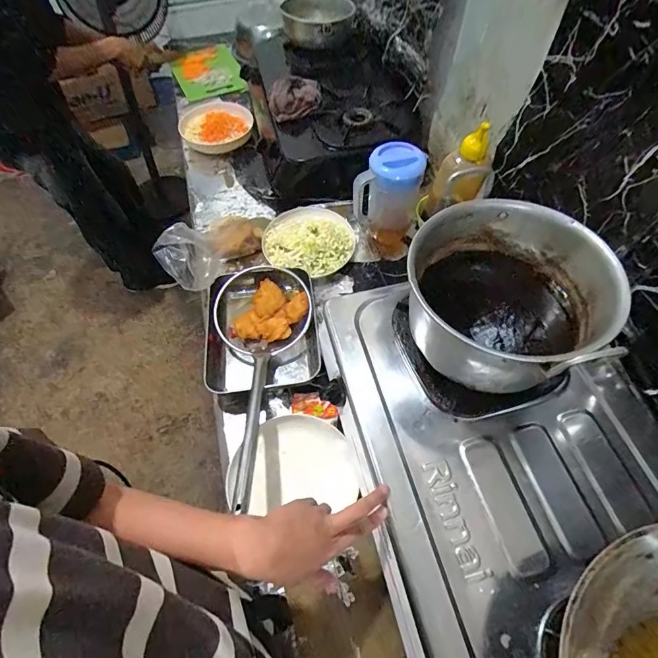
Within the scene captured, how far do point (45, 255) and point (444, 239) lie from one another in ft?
7.500

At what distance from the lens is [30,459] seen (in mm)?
343

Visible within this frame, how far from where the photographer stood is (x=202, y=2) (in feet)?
5.286

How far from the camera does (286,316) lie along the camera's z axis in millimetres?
751

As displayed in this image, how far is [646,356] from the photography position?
56.3 centimetres

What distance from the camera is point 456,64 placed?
2.832ft

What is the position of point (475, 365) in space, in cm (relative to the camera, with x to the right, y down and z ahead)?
(16.5, 4.1, 45.9)

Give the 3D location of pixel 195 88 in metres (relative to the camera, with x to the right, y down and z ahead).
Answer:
(-0.438, -0.790, 1.334)

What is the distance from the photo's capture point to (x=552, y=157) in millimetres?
657

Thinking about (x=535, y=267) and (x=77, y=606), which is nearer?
(x=77, y=606)

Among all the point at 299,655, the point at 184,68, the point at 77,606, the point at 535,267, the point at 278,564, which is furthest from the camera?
the point at 184,68

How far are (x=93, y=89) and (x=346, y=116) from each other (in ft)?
5.421

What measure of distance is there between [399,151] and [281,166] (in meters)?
0.321

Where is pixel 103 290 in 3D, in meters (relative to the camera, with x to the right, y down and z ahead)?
(-1.044, -0.179, 1.884)

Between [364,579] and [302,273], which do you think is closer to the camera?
[364,579]

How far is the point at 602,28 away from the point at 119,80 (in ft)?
6.005

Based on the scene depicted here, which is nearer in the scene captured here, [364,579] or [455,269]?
[364,579]

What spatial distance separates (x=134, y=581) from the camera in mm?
267

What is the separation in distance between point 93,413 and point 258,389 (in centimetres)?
131.6

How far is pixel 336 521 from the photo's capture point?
44.8 centimetres

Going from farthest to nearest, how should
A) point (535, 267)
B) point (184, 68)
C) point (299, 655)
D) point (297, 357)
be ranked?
point (184, 68), point (297, 357), point (535, 267), point (299, 655)

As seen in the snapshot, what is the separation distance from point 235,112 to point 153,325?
997mm

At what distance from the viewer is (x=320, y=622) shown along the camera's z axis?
1.714 ft
